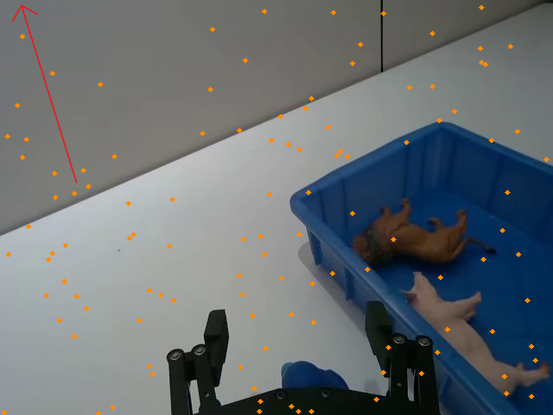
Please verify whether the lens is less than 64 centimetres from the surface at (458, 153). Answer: yes
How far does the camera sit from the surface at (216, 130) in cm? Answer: Roughly 50.3 centimetres from the viewpoint.
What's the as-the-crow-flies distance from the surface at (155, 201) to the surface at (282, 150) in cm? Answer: That's roughly 17.6 centimetres.
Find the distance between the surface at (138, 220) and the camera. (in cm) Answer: 39.2 centimetres or so.
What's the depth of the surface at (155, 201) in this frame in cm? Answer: I'd estimate 41.3 centimetres.
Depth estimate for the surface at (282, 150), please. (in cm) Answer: That's 45.9 centimetres.
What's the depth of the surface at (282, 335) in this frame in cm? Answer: Maybe 26.6 centimetres.
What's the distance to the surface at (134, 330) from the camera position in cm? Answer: Roughly 28.7 centimetres from the viewpoint.
